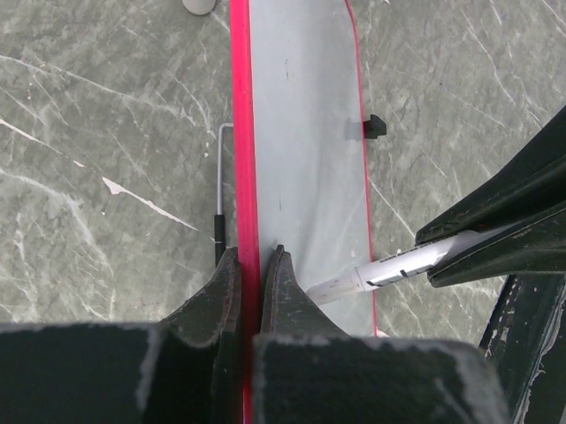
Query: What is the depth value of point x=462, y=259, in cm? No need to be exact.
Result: 14 centimeters
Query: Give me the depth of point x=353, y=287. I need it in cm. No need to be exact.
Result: 15 centimeters
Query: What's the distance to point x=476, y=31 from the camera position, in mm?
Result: 469 millimeters
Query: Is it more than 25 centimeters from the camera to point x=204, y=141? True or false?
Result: True
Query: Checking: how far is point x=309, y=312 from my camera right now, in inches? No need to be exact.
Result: 3 inches
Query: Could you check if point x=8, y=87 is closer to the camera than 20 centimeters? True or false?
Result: False
